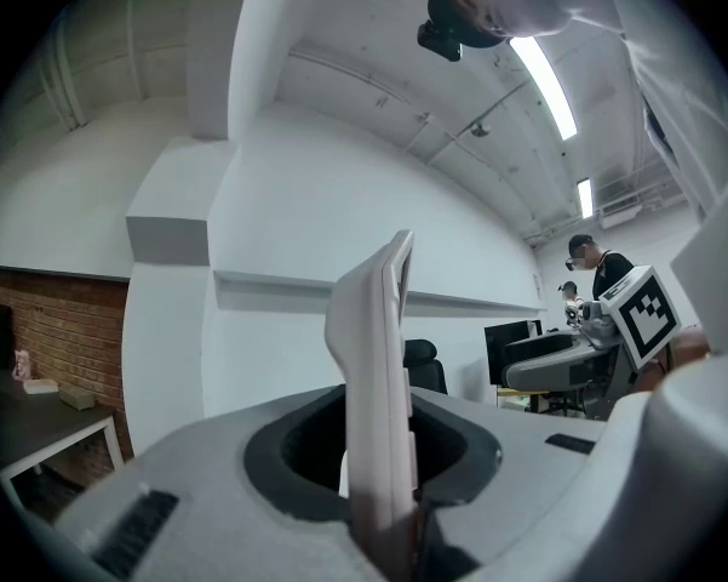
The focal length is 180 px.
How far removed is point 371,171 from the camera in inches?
54.21

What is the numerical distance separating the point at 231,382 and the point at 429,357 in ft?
4.00

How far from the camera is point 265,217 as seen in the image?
2.866 feet

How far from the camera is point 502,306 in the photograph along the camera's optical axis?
204.8cm

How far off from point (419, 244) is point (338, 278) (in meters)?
0.77

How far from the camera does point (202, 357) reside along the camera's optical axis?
1.907 feet

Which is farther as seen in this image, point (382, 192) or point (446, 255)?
point (446, 255)

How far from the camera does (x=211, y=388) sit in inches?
24.10

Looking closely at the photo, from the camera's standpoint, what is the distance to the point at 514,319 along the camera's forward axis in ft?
7.77

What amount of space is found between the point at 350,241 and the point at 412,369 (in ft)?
2.95

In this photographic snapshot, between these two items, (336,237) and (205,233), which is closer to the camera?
(205,233)

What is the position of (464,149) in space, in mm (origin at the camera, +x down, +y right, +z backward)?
(-1684, 1174, -1694)

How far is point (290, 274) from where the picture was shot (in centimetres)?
86.5

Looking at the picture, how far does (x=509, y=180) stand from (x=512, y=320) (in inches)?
85.63

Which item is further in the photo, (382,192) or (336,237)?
(382,192)

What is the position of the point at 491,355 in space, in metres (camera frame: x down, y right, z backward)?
(0.517, 1.015, -1.237)

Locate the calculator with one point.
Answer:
(376, 377)

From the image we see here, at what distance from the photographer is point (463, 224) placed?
74.61 inches
